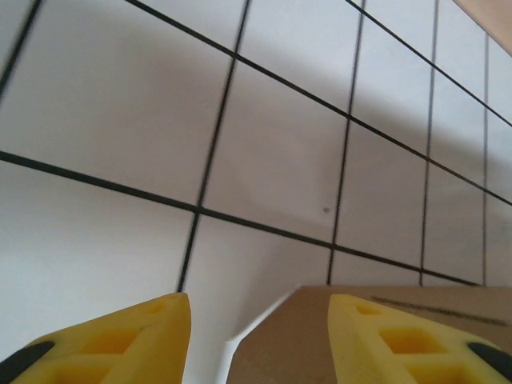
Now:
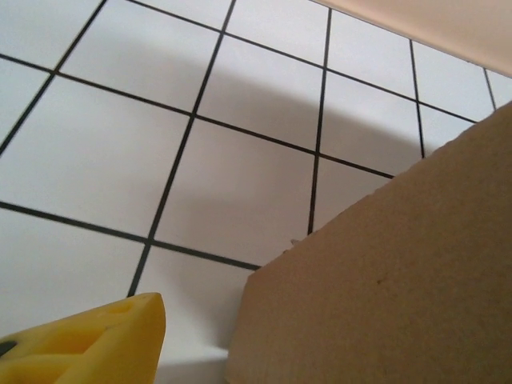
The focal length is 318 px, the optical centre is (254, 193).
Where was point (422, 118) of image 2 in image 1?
[436, 85]
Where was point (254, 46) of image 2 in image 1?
out of view
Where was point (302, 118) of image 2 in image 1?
[341, 72]
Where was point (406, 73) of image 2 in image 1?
[432, 29]
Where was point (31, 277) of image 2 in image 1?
[73, 251]
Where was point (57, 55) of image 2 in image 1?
out of view
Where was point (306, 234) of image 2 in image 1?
[337, 202]
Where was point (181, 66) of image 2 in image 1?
out of view
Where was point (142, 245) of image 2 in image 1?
[191, 213]
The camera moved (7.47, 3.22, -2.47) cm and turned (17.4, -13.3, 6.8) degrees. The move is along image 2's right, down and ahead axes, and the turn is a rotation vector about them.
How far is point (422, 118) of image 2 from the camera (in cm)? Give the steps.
In image 1: (436, 85)
Lens distortion: small
Without the rotation = (436, 85) rotated by (-17.4, 13.3, -6.8) degrees = (522, 149)
Shift in x = 522 - 422 = 100 px
Pixels from centre = 522 - 254 = 268 px
Depth = (focal length · move right - pixels from centre · move ahead) / shift = (318 · 7.47 - 268 · (-2.47)) / 100 = (2375.46 - (-661.96)) / 100 = 3037.42 / 100 = 30.4 cm
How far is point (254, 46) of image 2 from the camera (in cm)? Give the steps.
In image 1: out of view, so can't triangulate
Depth ≈ 28.4 cm
